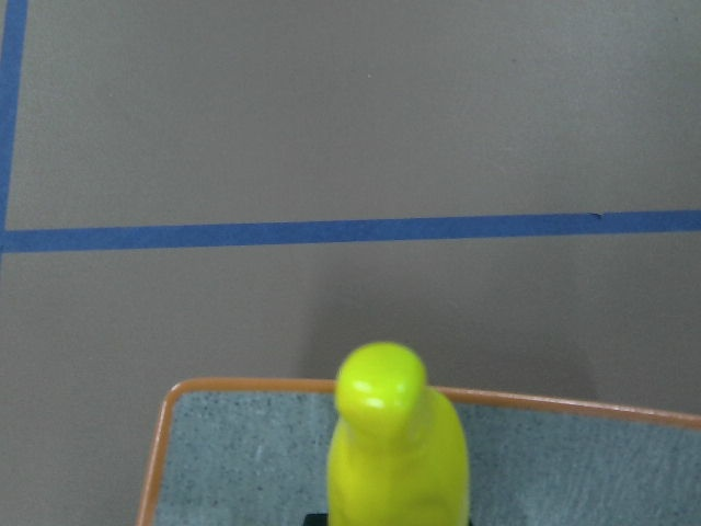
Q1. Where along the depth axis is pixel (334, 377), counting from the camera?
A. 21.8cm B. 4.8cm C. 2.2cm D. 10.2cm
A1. A.

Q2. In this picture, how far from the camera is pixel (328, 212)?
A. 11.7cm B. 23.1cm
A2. B.

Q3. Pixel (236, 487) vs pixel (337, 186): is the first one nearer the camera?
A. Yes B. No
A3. A.

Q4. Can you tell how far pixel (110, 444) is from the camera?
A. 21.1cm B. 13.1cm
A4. A.

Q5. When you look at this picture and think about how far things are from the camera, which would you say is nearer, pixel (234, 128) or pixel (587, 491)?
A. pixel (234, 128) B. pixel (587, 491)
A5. B.

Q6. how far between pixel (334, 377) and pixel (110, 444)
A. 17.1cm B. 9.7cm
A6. B.

